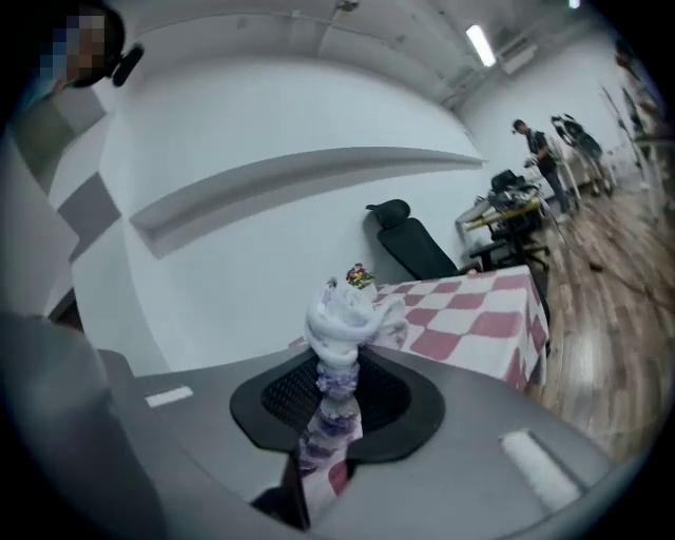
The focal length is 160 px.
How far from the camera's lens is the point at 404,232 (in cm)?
83.9

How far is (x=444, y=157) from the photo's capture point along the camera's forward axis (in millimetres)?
1481

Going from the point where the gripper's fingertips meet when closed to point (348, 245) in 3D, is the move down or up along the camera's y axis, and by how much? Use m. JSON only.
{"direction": "up", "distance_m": 0.159}

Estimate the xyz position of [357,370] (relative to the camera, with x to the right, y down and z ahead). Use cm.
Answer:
(1.1, 6.8, 9.1)

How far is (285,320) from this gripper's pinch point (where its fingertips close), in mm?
609

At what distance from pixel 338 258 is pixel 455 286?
0.529 m

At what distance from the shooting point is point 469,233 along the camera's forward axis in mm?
1420

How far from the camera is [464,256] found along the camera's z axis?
1.308 meters

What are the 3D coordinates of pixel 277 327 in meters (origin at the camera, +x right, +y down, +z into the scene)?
(-0.264, 0.263, 0.624)

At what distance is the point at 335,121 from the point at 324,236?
713mm

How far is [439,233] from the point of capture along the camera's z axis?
3.885 feet

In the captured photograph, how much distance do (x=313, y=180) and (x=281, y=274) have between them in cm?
53.6

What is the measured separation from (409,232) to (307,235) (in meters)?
0.570

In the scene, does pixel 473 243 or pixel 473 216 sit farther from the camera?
pixel 473 243

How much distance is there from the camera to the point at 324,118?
72.7cm

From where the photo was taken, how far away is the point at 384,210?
2.640 feet

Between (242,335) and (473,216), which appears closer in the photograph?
(242,335)

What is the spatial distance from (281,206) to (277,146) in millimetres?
279

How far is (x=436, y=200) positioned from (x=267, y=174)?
4.479ft

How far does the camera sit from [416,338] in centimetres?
28.5

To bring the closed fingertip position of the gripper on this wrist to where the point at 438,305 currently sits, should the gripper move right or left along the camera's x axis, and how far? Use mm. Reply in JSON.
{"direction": "right", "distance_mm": 247}

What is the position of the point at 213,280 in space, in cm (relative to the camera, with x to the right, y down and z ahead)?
(-52.2, 6.0, 55.4)

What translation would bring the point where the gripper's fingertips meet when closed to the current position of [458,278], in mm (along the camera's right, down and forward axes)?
(353, -13, 299)

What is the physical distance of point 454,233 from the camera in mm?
1294

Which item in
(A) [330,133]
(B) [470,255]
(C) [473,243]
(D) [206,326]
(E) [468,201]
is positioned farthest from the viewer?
(E) [468,201]

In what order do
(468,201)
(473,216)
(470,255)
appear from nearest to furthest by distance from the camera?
1. (470,255)
2. (473,216)
3. (468,201)

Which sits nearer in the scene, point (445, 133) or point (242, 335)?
point (242, 335)
